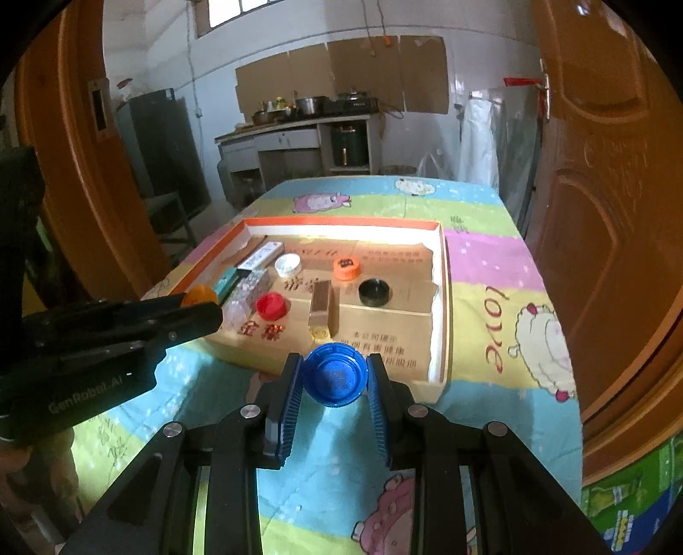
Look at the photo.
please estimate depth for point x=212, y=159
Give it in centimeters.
Close to 232.6 cm.
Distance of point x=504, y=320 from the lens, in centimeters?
Estimated at 22.2 cm.
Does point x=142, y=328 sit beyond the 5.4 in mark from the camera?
no
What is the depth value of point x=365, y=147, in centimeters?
Estimated at 153.4 cm.
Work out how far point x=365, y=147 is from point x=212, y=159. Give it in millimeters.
roughly 1774 mm
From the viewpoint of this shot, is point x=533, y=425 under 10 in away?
yes
